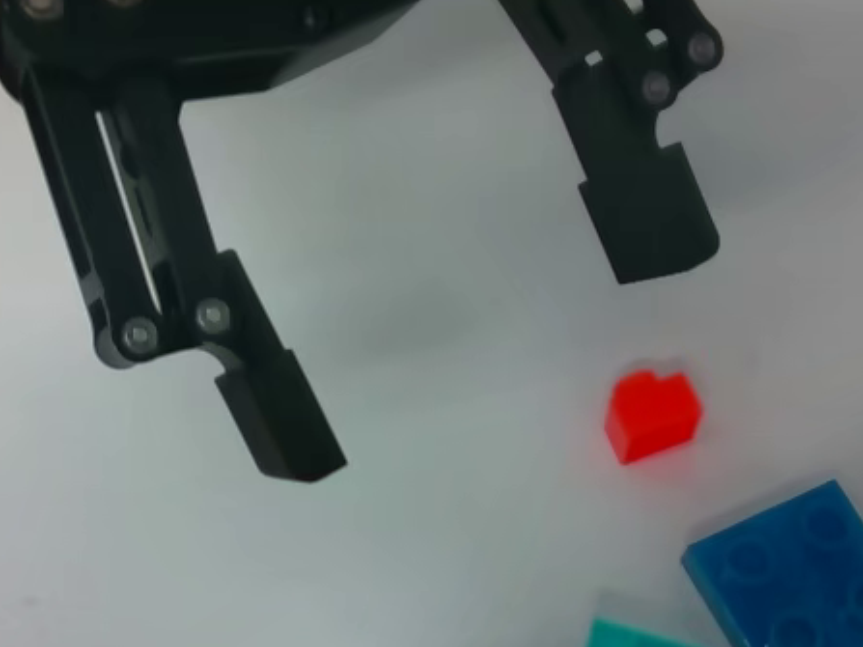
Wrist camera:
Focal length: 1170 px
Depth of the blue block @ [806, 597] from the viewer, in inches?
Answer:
8.6 inches.
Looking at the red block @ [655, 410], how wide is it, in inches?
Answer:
0.7 inches.
